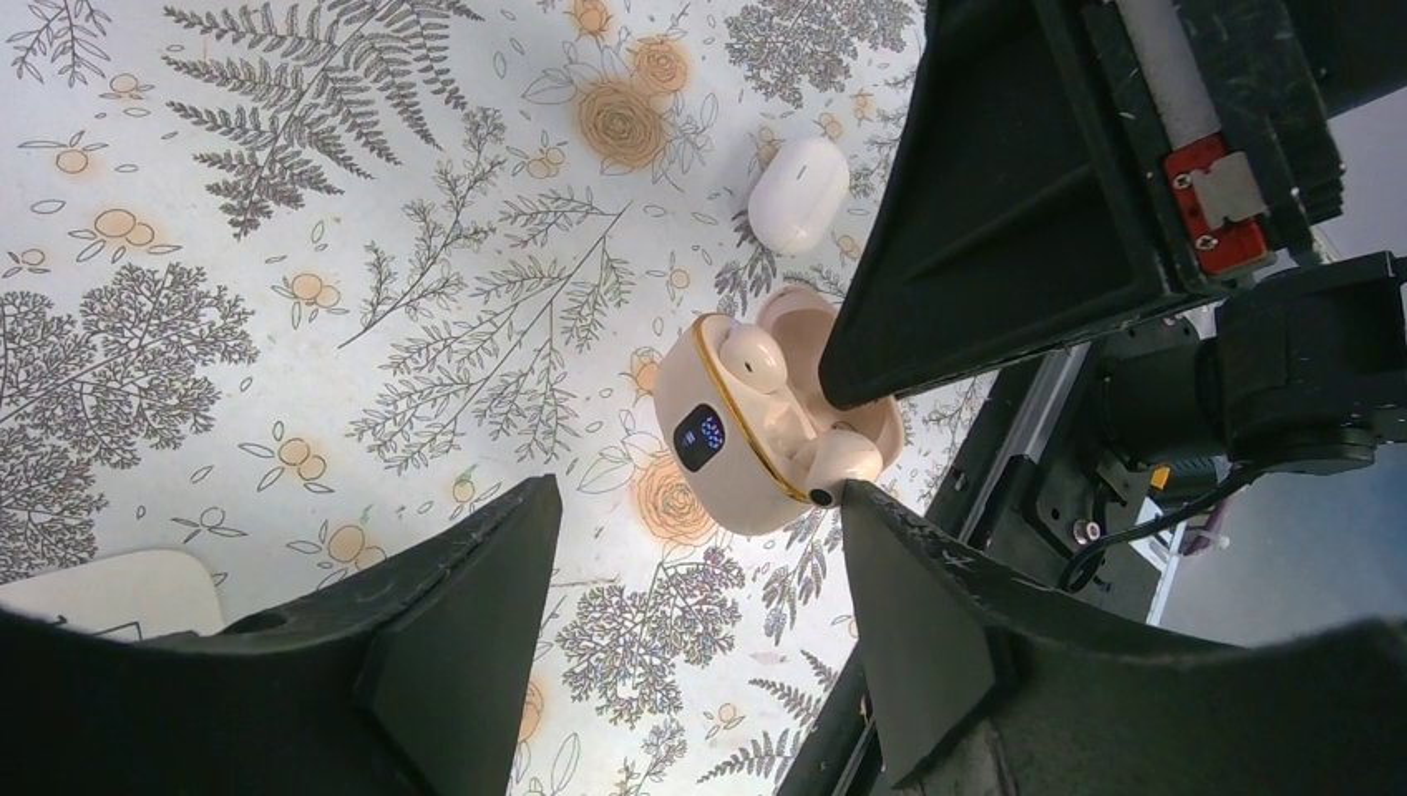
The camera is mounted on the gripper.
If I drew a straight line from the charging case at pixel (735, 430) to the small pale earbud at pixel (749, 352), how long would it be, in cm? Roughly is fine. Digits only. 2
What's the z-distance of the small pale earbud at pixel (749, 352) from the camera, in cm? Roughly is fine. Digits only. 17
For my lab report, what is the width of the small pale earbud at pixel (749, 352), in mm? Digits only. 17
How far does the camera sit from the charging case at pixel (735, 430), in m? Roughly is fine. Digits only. 0.16
